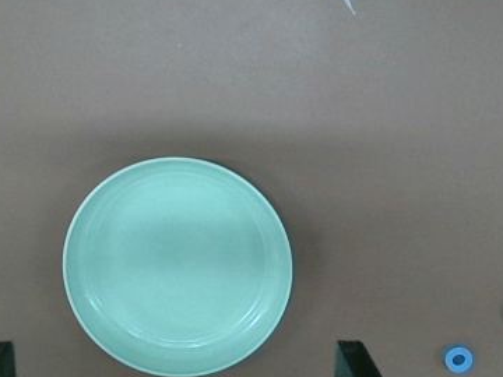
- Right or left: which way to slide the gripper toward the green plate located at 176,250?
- left
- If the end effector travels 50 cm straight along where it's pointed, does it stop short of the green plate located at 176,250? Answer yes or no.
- no
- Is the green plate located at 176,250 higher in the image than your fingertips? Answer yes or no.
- yes
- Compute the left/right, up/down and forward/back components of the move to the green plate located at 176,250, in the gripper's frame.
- 2.1 cm to the left, 5.7 cm down, 31.8 cm forward
